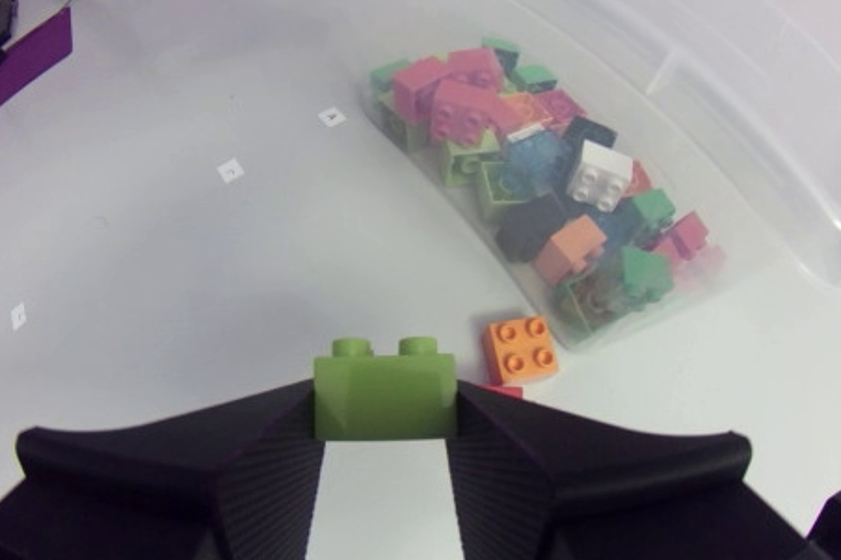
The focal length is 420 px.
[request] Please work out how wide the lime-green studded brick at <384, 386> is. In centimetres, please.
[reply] 1.9 centimetres
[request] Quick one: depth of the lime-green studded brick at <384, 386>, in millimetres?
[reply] 90 millimetres
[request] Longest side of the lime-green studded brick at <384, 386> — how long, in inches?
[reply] 1.3 inches
